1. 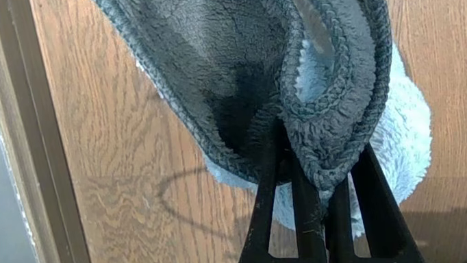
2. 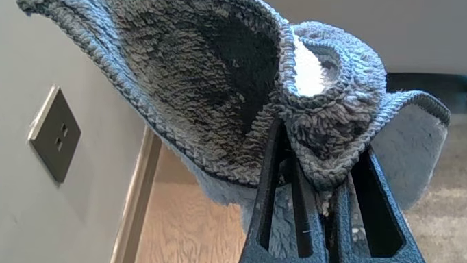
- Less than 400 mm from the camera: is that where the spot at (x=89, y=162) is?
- no
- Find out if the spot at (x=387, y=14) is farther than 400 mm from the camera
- yes
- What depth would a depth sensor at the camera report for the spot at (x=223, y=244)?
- 837 mm
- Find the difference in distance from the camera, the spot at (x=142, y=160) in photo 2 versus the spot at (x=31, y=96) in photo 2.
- 394 mm
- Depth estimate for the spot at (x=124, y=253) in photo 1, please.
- 579 mm
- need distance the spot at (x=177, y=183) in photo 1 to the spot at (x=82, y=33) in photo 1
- 193 mm
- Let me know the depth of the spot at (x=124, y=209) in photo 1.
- 553 mm
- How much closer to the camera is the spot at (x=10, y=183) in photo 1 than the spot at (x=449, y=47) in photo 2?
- 387 mm
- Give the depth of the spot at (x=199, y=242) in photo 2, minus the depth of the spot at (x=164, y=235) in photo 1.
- 278 mm
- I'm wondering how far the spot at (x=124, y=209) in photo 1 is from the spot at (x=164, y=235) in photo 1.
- 58 mm
